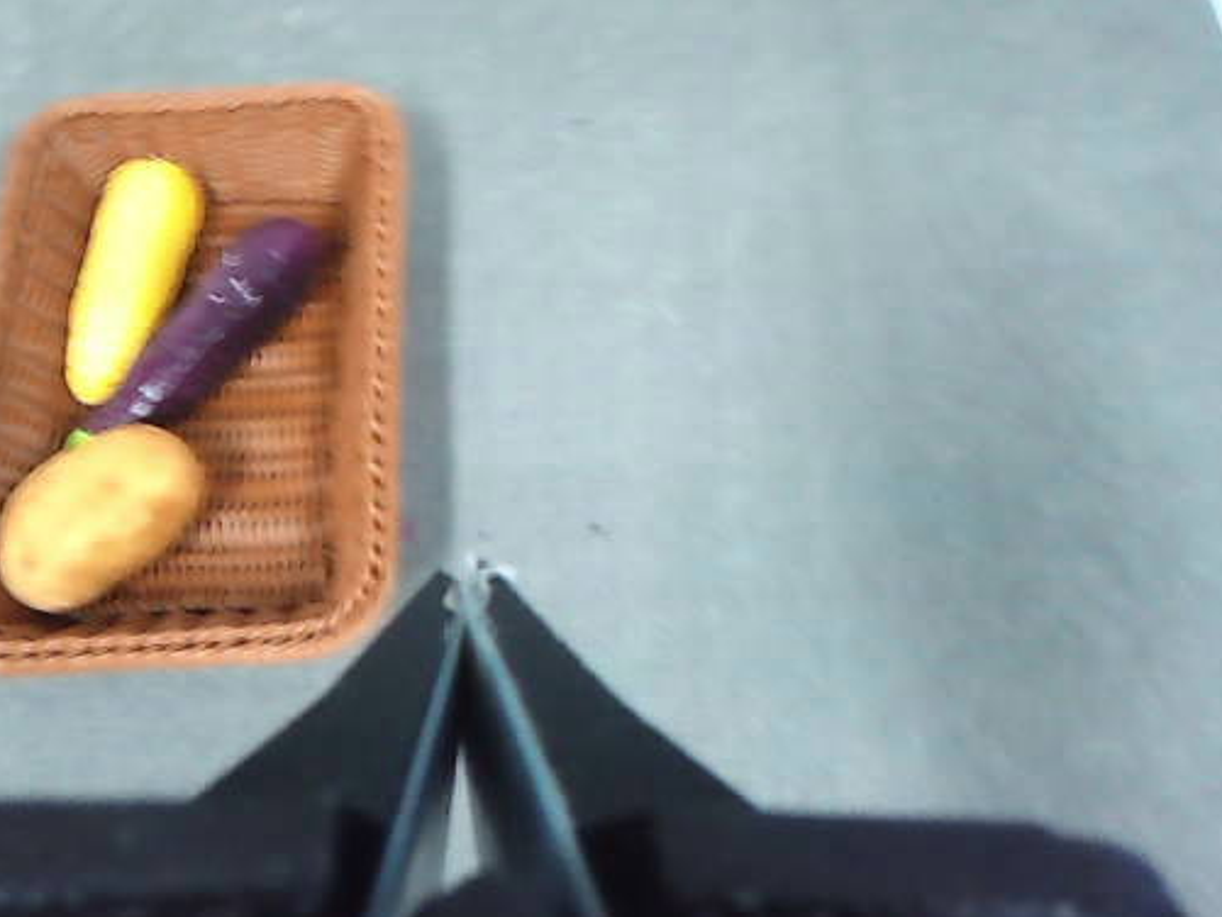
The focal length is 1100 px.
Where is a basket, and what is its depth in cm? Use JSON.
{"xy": [276, 574], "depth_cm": 49.6}
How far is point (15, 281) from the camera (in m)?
0.52
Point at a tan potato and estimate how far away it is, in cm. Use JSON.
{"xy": [120, 496], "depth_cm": 44.7}
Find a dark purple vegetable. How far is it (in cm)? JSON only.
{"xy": [250, 293], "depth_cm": 50.9}
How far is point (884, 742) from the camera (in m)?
0.46
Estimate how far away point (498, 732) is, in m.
0.10
